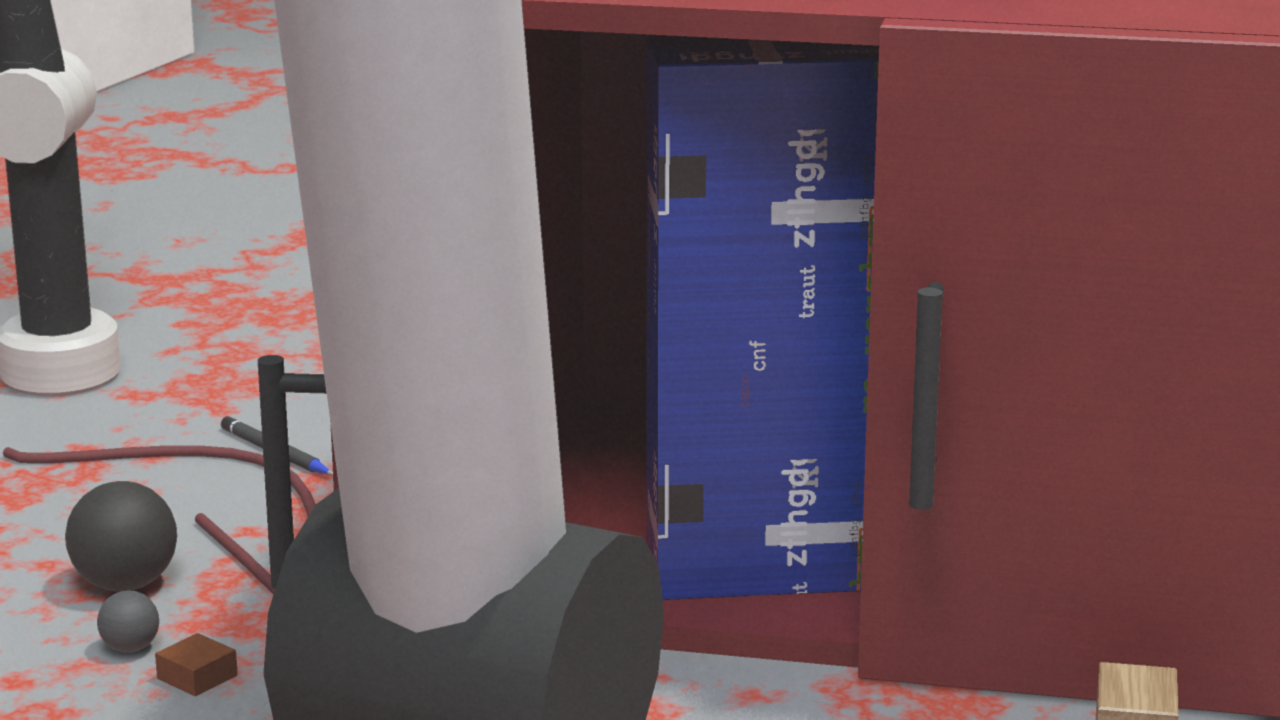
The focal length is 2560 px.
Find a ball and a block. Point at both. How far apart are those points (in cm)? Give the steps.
Ball: pixel (121, 536), depth ≈ 129.2 cm
Block: pixel (196, 664), depth ≈ 122.0 cm
Difference in the image plane ≈ 7.5 cm
Depth difference = 129.2 - 122.0 = 7.2 cm
Straight-line distance = sqrt(difference in the image plane^2 + depth difference^2) = sqrt(7.5^2 + 7.2^2) = 10.4 cm
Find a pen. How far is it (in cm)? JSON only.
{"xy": [256, 439], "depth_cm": 149.3}
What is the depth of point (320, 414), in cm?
154.2
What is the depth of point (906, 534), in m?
1.20
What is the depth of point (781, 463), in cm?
126.3
